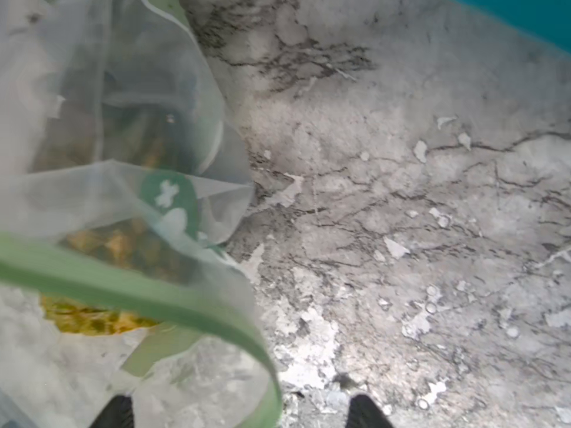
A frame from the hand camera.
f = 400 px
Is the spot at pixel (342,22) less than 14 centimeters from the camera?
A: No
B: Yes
A
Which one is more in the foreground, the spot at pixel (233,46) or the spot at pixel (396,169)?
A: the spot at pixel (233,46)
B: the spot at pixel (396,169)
B
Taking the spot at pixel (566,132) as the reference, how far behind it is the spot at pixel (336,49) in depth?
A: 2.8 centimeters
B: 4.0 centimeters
B
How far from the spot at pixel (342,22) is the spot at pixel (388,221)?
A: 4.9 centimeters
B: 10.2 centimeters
B
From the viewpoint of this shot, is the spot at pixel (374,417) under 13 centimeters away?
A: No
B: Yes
B
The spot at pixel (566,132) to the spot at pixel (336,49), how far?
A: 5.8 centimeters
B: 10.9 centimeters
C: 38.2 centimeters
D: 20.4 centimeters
B
